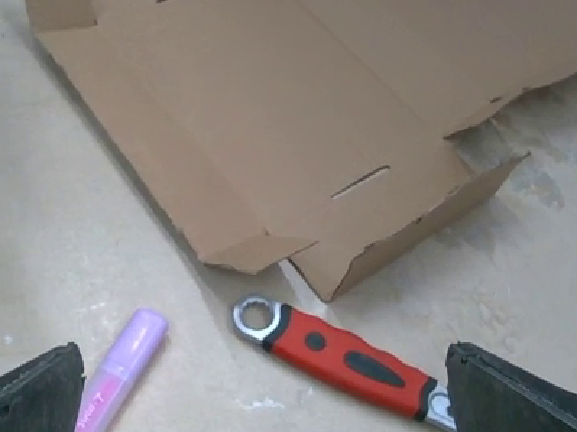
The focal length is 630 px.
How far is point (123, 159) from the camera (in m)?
0.473
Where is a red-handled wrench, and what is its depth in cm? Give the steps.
Pixel: (314, 346)
Edge pixels: (337, 386), (359, 337)
Span in the image = √((359 − 337)² + (386 − 337)²) = 54 px
Real span ≈ 3.4 cm
Distance from the camera = focal length × real span ÷ span in the image = 630 × 3.4 ÷ 54 = 39.7 cm
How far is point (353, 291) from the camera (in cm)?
43.8
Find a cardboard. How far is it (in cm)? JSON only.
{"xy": [281, 75], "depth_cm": 54.1}
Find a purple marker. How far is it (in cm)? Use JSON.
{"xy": [123, 364], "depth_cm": 37.0}
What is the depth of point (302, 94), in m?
0.532
